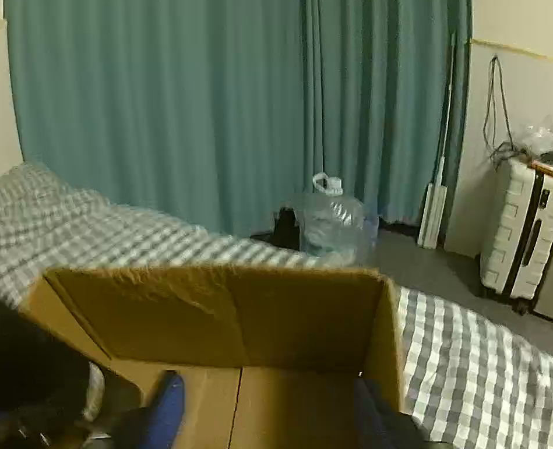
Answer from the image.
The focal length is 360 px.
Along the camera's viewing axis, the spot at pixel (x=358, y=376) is 24 centimeters out.
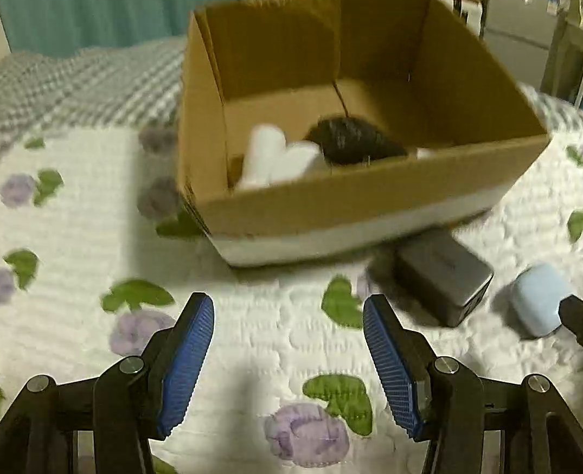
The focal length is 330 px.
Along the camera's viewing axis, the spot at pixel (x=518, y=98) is 17 centimeters out.
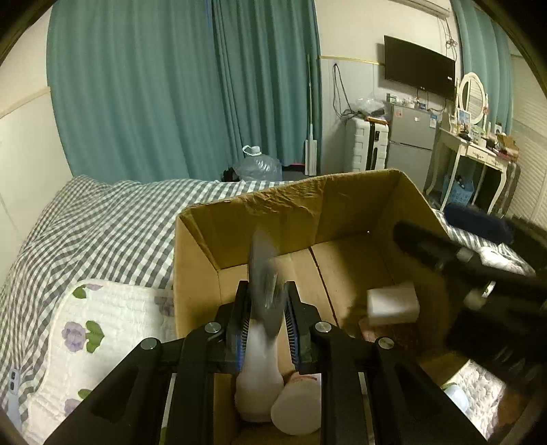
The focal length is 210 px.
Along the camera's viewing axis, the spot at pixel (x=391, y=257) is 22 centimeters out.
